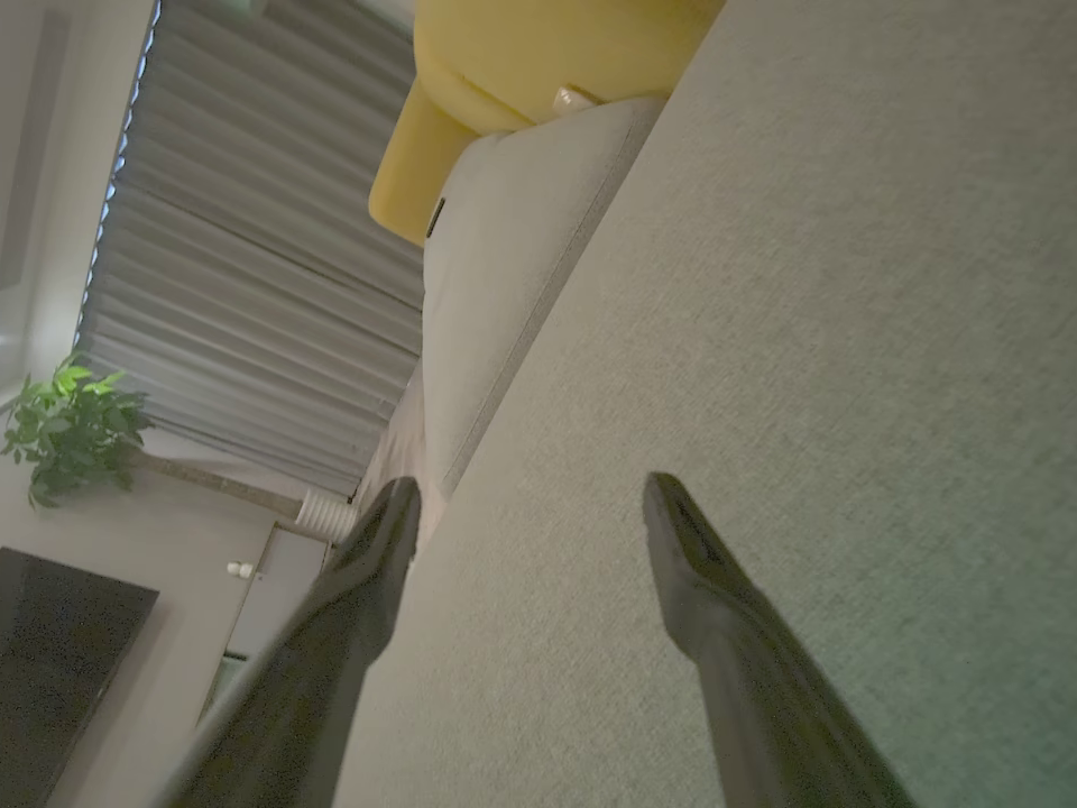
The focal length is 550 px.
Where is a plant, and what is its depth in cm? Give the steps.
Pixel: (76, 422)
Edges: (59, 366), (87, 484)
Apparent span = sqrt((87 - 59)^2 + (484 - 366)^2) = 121 px
Actual span: about 70.2 cm
Depth = focal length * actual span / apparent span = 550 * 70.2 / 121 = 319.1 cm
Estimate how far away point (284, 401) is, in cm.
404.1
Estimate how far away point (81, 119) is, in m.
2.95
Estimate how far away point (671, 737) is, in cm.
17.3
